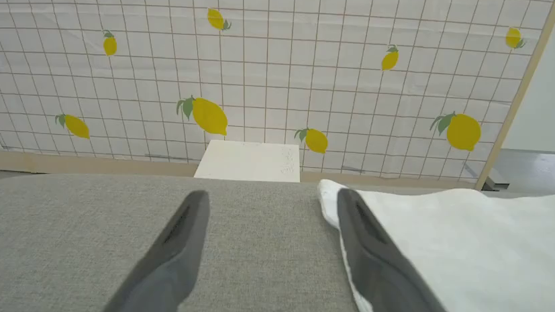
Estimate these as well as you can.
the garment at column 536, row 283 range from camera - 0.200 meters
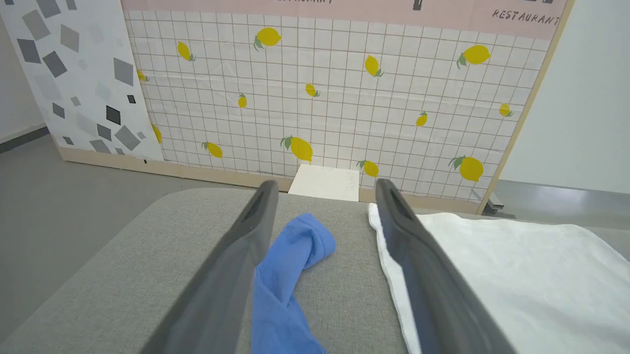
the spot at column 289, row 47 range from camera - 0.745 meters
